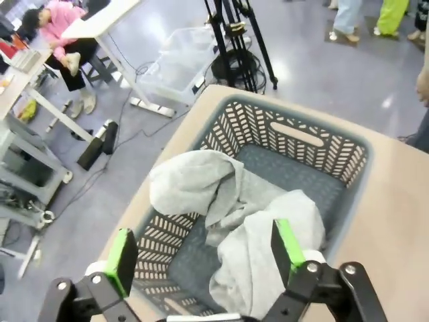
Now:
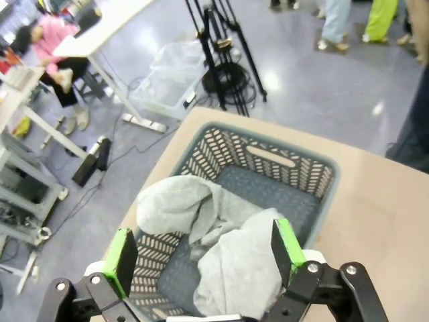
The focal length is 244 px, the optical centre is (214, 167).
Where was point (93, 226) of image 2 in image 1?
[97, 211]
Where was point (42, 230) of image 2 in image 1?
[45, 213]
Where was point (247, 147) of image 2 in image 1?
[271, 124]
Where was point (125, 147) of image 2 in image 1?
[132, 131]
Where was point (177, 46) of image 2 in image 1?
[186, 32]
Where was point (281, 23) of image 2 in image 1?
[292, 12]
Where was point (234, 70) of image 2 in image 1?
[245, 55]
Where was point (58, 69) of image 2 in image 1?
[65, 52]
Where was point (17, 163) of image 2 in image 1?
[21, 145]
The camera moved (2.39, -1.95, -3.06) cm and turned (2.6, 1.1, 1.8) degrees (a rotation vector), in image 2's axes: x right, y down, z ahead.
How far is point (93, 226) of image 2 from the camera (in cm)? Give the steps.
In image 1: (97, 211)
Lens distortion: too large to triangulate
Depth by eye ~ 160.3 cm
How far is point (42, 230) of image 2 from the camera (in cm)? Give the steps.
In image 1: (45, 213)
Lens distortion: too large to triangulate
Depth by eye ~ 165.6 cm
